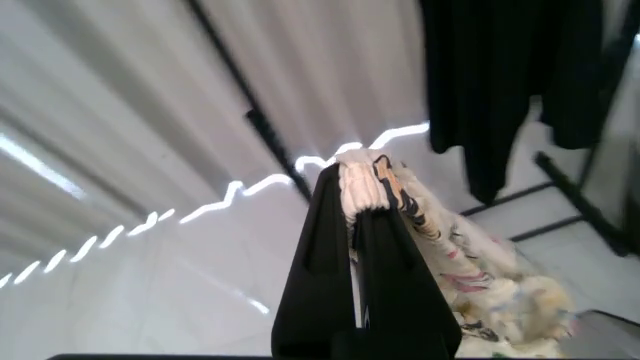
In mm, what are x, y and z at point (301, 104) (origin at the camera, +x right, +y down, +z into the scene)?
(-60, -296, 1250)

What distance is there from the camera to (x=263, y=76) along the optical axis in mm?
1171

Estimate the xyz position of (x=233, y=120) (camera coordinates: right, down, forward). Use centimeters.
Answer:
(-32.1, -23.5, 124.9)

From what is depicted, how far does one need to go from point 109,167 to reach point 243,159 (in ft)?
1.800

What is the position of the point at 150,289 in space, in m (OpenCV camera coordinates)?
(-0.703, 0.456, 1.366)

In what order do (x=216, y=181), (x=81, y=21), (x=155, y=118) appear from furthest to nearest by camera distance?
(x=216, y=181) → (x=155, y=118) → (x=81, y=21)

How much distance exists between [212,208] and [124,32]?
2.587 ft

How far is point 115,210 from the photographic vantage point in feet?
4.989

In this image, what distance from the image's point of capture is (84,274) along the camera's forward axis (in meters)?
1.563

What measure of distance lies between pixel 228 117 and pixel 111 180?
2.036 feet

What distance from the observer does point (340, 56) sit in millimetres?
1124

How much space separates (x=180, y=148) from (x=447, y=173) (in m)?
1.049

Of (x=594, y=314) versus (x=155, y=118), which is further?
(x=155, y=118)

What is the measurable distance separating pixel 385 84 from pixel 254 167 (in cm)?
64.3

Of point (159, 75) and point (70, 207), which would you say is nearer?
point (159, 75)

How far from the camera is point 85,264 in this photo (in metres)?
1.597

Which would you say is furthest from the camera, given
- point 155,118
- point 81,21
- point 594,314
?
point 155,118

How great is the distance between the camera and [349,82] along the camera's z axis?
118.9 cm

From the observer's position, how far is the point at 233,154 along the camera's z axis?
1.364m

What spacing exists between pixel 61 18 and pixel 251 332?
1.135 m

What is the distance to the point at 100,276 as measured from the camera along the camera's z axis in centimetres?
151.6

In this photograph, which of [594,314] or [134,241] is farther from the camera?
[134,241]

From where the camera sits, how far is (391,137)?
137.1 centimetres
